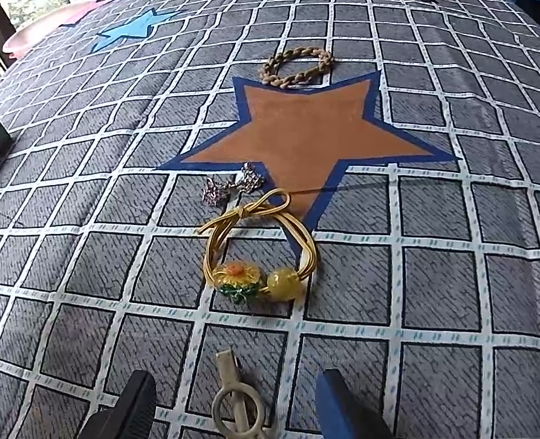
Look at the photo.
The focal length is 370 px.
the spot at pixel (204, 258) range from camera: 6.3 in
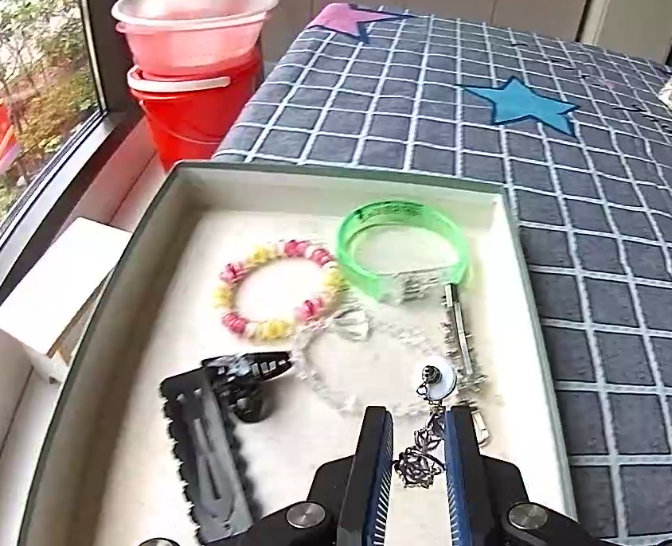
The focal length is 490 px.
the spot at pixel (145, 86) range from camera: 39.4 in
